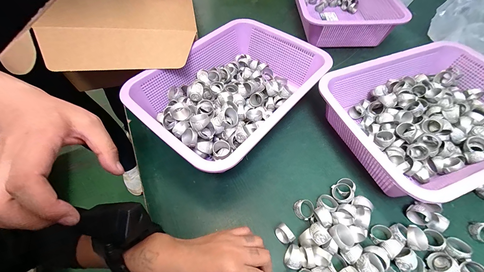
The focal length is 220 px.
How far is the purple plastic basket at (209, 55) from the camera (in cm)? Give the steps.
Opposite edges: (277, 29), (166, 144)
Physical span ≈ 28.4 cm
Span in pixels = √((277 − 166)² + (144 − 29)²) = 160 px
Distance from the camera = focal length × physical span ÷ span in pixels = 220 × 28.4 ÷ 160 = 39.0 cm
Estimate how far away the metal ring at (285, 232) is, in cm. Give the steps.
Opposite edges: (278, 225), (292, 242)
Physical span ≈ 2.8 cm
Span in pixels = √((292 − 278)² + (242 − 225)²) = 22 px
Distance from the camera = focal length × physical span ÷ span in pixels = 220 × 2.8 ÷ 22 = 28.0 cm
